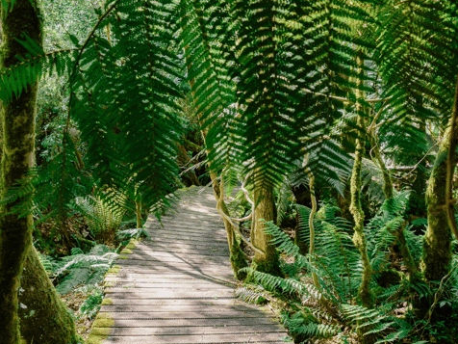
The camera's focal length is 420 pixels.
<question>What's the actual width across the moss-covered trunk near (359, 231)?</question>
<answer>Approximately 0.07 m.</answer>
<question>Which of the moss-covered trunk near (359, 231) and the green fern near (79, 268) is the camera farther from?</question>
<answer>The green fern is farther.</answer>
